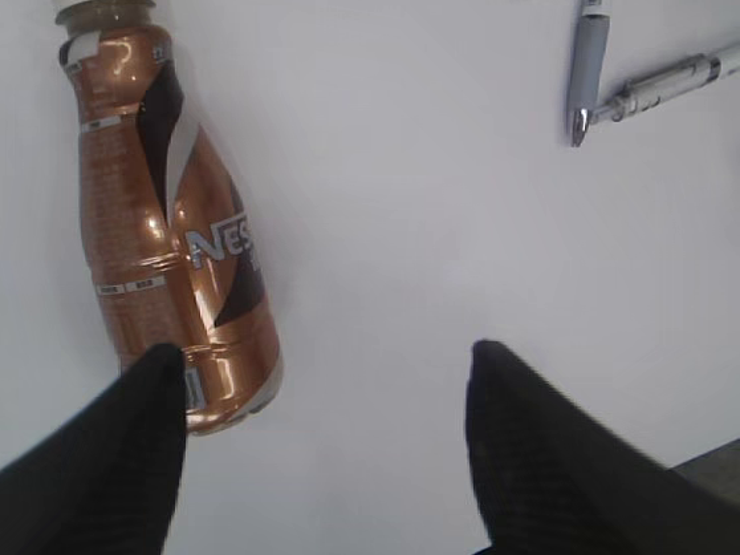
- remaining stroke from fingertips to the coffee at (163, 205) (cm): 9.5
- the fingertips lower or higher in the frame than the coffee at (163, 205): lower
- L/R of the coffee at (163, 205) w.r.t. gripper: left
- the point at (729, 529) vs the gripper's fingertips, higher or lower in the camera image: lower
